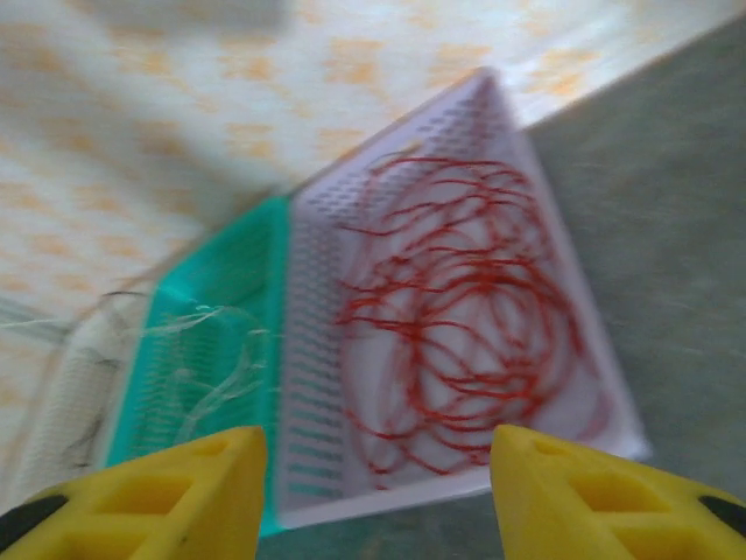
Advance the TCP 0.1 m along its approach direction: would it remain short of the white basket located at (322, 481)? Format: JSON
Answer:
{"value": true}
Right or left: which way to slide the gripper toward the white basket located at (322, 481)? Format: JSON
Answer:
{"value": "left"}
